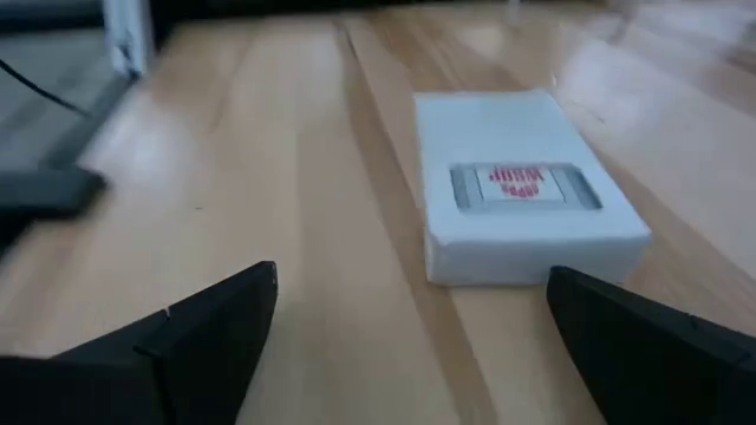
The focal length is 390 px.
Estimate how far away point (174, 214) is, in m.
0.152
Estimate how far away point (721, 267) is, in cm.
11.9
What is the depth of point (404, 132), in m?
0.192
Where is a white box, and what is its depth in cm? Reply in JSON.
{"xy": [508, 234], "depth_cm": 10.6}
